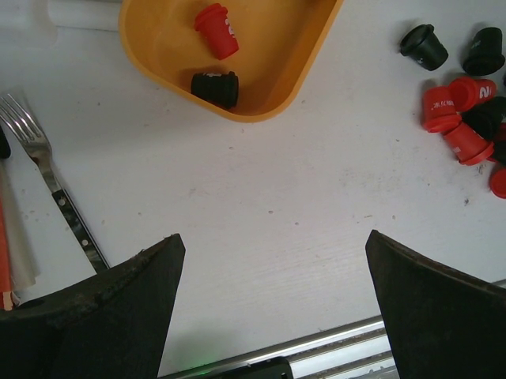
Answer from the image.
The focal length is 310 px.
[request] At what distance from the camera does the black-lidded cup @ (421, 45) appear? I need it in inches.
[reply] 12.5
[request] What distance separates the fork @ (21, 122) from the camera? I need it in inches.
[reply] 12.1
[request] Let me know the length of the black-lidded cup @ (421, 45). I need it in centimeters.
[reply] 4.8
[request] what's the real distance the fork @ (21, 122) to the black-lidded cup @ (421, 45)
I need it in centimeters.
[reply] 41.4
